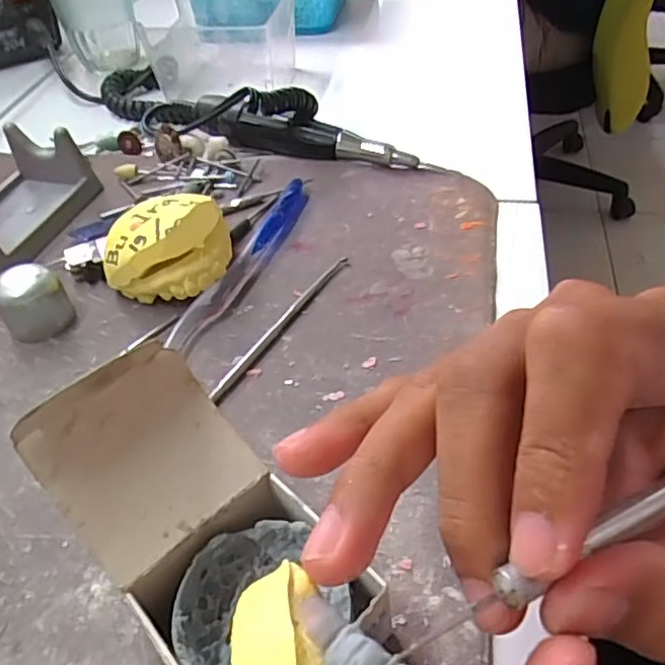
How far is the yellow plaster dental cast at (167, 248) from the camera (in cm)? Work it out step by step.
Opposite edges: (103, 250), (232, 250)
True span ≈ 6.4 cm
Span in pixels = 232 - 103 = 129 px
Focal length ≈ 620 px
Depth = focal length * true span / span in pixels = 620 * 6.4 / 129 = 30.8 cm
